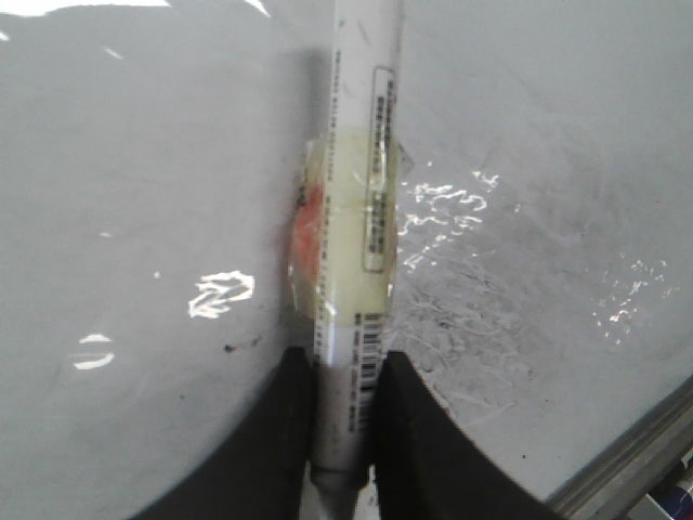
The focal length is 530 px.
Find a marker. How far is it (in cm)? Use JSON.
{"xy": [360, 170], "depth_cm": 10.3}
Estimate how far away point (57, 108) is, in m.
0.113
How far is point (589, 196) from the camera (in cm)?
20.0
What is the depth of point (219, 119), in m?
0.130
